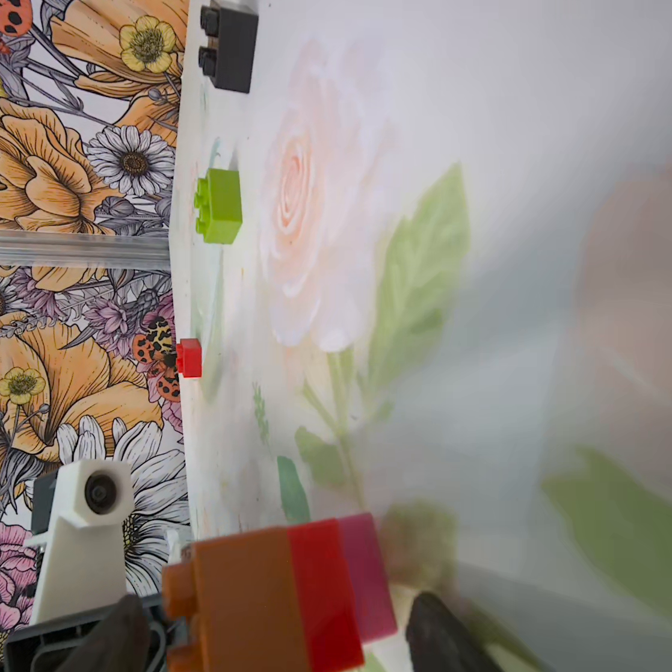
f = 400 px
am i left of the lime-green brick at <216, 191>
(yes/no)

No

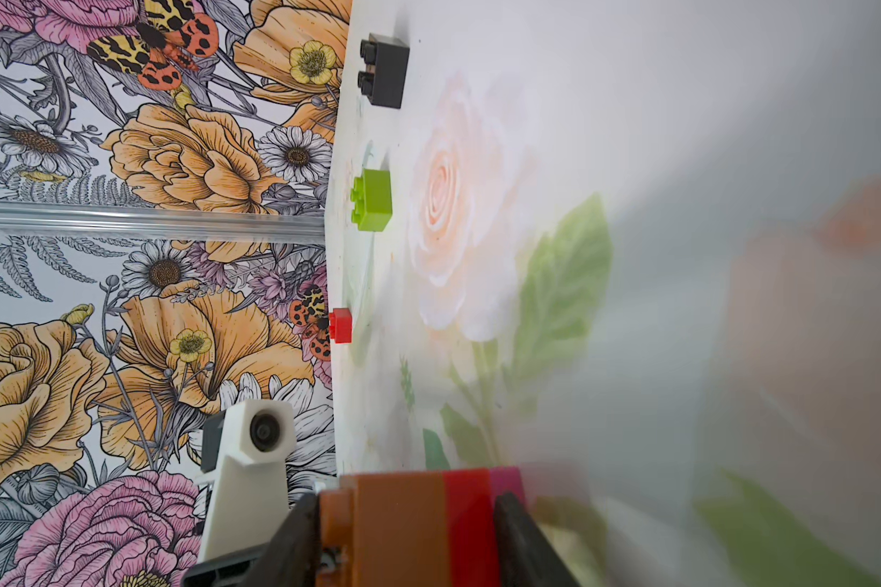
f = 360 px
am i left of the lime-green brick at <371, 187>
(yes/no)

No

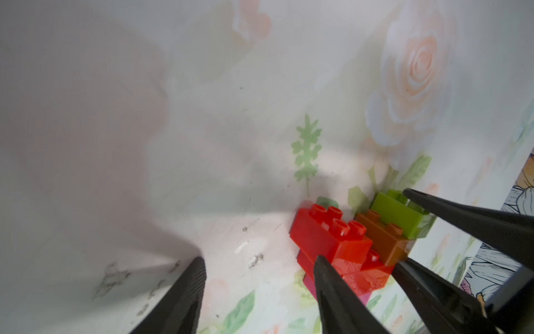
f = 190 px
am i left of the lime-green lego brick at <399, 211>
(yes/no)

Yes

